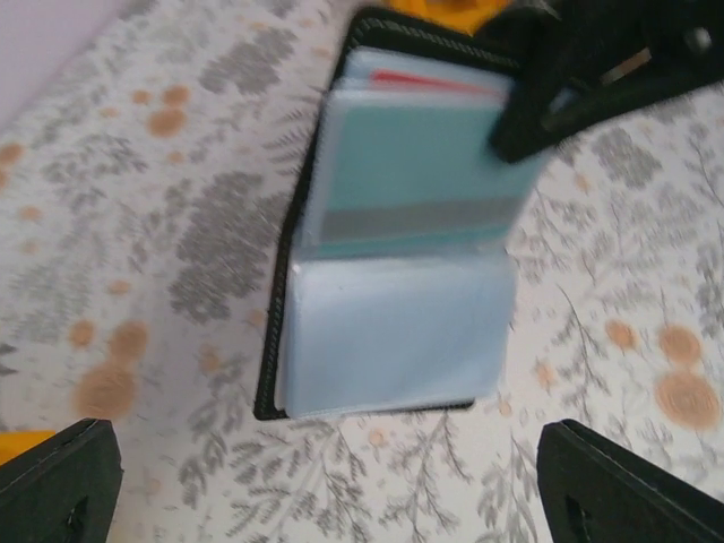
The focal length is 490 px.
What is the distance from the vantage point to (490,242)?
0.651 feet

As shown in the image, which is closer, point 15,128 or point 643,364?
point 643,364

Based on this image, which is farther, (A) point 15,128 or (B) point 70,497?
(A) point 15,128

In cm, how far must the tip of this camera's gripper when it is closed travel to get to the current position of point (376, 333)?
8.9

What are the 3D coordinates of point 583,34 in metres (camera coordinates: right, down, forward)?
(0.063, -0.068, 0.145)

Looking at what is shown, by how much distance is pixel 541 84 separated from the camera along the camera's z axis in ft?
0.51

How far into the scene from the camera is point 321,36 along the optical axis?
552 mm

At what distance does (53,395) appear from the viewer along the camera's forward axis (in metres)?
0.33

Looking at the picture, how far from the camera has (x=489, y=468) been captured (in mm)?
318

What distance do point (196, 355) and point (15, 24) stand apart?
15.64 inches

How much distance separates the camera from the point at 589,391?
0.35 m

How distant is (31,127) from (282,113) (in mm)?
263

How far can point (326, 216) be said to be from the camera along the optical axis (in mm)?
156

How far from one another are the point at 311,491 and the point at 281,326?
0.582 feet

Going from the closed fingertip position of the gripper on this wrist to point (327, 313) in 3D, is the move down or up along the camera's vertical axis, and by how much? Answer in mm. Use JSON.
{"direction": "up", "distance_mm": 19}

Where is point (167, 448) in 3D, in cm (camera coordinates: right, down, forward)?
(-13.0, 11.9, 31.8)

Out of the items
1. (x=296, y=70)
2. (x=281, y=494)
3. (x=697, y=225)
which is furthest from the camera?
(x=296, y=70)

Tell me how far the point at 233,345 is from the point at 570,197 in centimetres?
30.8

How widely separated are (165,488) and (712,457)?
348 millimetres

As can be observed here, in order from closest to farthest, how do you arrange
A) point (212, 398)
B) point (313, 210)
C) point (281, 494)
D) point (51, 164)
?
point (313, 210) → point (281, 494) → point (212, 398) → point (51, 164)

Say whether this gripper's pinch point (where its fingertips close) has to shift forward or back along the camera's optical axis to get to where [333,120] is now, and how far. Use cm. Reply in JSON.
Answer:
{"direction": "forward", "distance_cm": 4.4}

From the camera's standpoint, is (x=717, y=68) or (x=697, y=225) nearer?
(x=717, y=68)

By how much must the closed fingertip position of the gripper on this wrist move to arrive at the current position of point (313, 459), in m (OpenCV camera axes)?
(-0.025, 0.089, 0.222)

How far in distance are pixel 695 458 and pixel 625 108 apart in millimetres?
264

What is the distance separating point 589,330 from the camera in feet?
1.21

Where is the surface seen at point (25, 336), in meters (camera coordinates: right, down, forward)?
(-0.261, 0.051, 0.357)

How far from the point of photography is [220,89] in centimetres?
50.6
